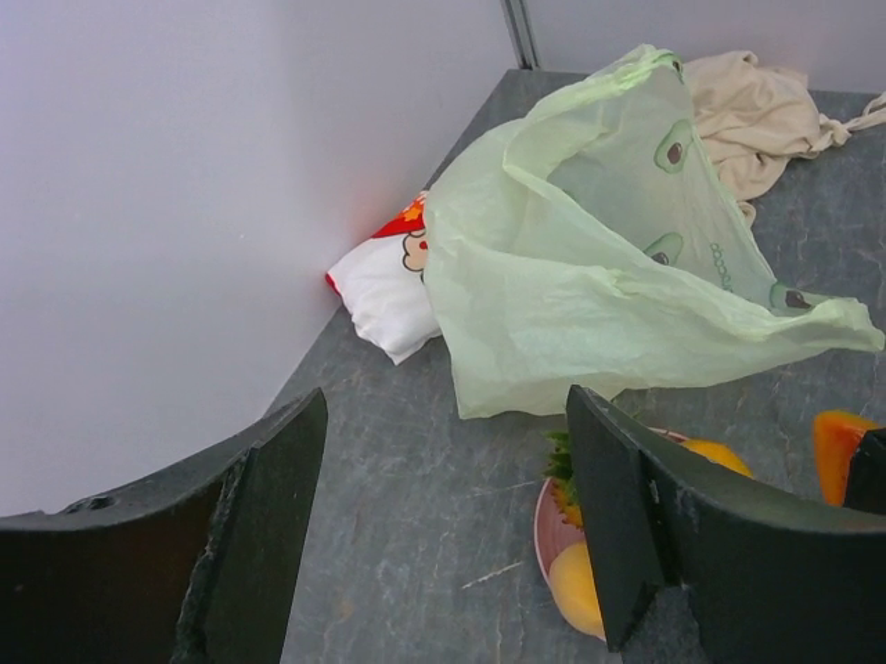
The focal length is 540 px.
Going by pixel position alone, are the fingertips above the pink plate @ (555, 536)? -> Yes.
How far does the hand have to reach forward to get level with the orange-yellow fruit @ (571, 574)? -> That'd be 5.2 cm.
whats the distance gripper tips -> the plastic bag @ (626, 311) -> approx 24.3 cm
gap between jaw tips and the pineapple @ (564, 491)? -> roughly 35.0 cm
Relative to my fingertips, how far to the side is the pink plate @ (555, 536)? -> Something like 10.5 cm to the right.
